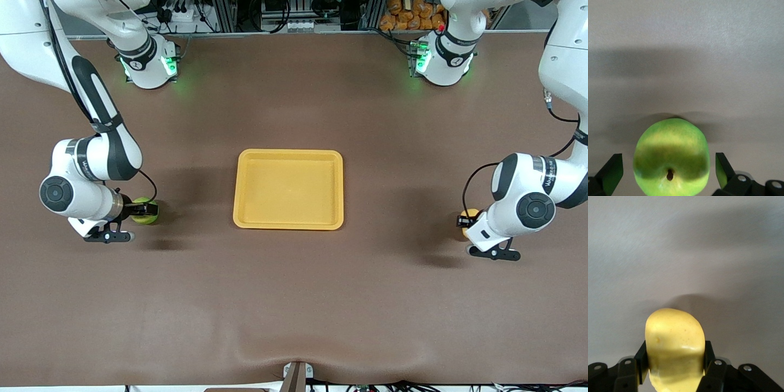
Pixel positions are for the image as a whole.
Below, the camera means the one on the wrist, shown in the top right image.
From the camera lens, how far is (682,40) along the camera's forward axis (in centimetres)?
16.7

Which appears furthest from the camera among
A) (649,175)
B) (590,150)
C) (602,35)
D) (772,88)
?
(590,150)

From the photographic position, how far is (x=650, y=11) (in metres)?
0.158

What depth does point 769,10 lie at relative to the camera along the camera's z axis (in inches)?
6.29

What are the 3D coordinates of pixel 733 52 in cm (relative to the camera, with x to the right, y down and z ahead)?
(5.1, -4.9, 17.2)

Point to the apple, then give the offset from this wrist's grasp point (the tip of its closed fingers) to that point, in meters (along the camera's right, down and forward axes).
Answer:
(670, 161), offset (0.005, -0.006, -0.028)

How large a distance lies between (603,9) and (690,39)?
9.3 centimetres

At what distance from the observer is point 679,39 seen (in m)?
0.167

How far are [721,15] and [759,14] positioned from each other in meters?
0.038

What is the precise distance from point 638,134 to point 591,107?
0.066 metres

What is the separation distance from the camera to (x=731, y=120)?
19.6 centimetres

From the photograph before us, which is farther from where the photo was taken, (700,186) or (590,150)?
(590,150)

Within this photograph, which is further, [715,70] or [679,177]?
[715,70]

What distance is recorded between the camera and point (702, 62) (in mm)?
174

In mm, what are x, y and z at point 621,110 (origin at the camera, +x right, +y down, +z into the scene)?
(-79, 16, 190)

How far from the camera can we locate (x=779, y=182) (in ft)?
0.320

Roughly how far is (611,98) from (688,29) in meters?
0.118

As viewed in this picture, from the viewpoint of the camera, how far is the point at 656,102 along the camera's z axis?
0.187 m
